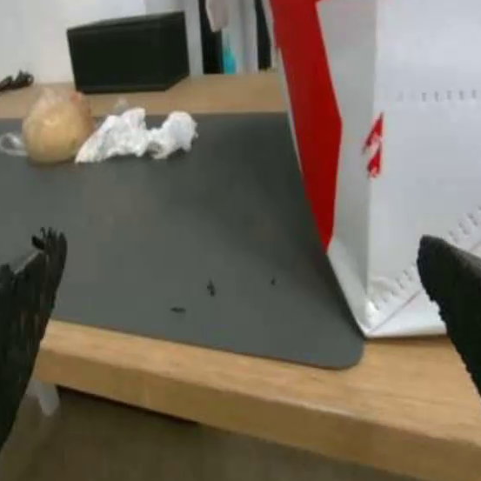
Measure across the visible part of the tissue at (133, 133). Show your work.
True size ≈ 12.9 cm
Edges: (90, 136), (196, 130)
Size in pixels = √((196 − 90)² + (136 − 130)²) = 106 px
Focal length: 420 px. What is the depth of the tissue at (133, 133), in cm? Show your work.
Distance = focal length × true size / size in pixels = 420 × 12.9 / 106 = 51.1 cm
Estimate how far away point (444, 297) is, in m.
0.110
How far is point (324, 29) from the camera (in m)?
0.214
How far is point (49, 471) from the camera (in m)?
1.177
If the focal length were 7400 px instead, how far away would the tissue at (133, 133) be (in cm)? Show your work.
Distance = focal length × true size / size in pixels = 7400 × 12.9 / 106 = 900.6 cm
